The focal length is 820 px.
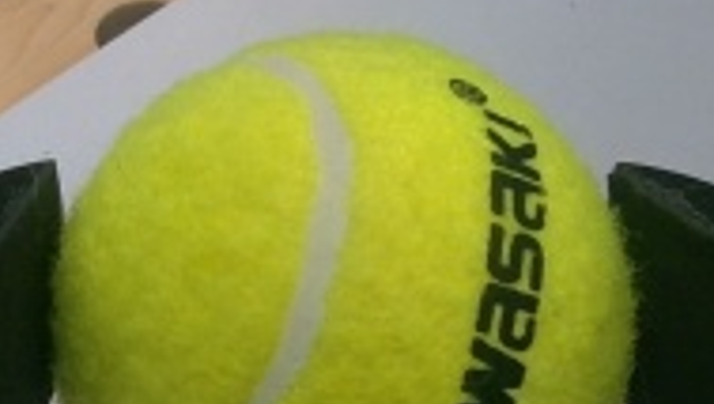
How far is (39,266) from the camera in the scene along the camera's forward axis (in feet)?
0.319

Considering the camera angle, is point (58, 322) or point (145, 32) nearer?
point (58, 322)

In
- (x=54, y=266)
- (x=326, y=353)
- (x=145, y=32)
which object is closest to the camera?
(x=326, y=353)

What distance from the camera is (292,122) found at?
0.089m

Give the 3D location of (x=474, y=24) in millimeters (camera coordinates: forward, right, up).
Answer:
(418, 55, 85)

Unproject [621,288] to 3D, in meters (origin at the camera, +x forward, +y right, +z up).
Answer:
(0.098, 0.030, -0.010)

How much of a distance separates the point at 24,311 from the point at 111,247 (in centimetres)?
1.3

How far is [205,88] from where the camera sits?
0.097 metres

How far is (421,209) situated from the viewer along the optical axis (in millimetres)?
84

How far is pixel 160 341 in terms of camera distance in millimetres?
86

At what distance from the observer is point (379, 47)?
0.334 ft

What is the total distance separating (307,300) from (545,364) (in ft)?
0.086

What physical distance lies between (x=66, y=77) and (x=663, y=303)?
334mm

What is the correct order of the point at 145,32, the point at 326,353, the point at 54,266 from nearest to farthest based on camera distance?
the point at 326,353
the point at 54,266
the point at 145,32

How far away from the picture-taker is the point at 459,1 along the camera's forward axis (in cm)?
42.9

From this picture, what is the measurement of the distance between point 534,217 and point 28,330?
2.32 inches

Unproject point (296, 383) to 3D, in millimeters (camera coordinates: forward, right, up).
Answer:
(81, -6, -18)

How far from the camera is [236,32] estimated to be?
0.405 meters

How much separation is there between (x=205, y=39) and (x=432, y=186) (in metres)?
0.332

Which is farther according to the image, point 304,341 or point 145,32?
point 145,32

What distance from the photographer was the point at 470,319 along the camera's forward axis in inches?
3.27

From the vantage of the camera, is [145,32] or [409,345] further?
[145,32]

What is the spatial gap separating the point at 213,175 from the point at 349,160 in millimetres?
15
